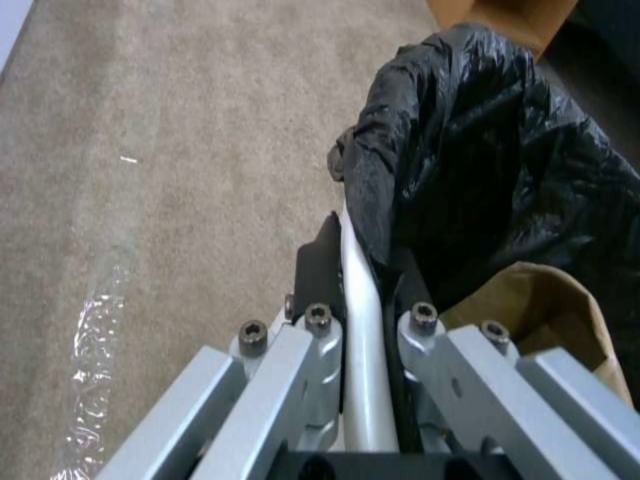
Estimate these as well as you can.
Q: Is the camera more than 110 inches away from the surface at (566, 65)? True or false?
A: False.
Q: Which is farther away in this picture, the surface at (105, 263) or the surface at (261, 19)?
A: The surface at (261, 19).
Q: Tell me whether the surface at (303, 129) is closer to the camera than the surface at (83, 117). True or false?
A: False.
